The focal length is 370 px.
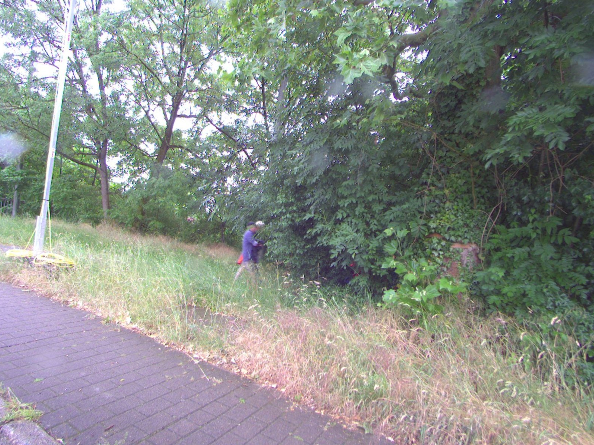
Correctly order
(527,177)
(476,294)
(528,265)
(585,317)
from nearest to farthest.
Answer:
(585,317) < (528,265) < (476,294) < (527,177)

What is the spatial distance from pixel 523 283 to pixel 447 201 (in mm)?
1120

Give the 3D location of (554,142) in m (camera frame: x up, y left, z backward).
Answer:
(0.62, -2.07, -3.10)

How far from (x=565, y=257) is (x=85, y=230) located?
46.1 ft

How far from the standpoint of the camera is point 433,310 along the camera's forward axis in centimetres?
361

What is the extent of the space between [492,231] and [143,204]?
14.4 m

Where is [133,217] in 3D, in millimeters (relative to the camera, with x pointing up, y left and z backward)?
(201, 6408, -14007)

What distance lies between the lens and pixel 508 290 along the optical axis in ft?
12.6

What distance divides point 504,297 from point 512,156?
1573 mm

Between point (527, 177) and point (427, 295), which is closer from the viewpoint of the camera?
point (427, 295)

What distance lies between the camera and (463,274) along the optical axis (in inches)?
165

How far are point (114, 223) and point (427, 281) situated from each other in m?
14.2

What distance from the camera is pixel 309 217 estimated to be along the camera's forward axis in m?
4.87

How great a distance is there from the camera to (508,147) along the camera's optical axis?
3.21 m

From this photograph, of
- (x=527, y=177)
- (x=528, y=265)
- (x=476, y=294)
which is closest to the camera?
(x=528, y=265)

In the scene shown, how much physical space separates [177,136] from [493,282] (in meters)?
15.7

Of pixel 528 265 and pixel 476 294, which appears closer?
pixel 528 265

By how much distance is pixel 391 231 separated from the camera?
170 inches

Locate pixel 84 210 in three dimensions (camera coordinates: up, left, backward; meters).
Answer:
(0.50, 9.19, -15.32)

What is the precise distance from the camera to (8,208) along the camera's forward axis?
20005mm

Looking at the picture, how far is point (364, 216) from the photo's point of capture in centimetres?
459

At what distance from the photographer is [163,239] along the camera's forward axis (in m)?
14.0

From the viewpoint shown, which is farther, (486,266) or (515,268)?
(486,266)
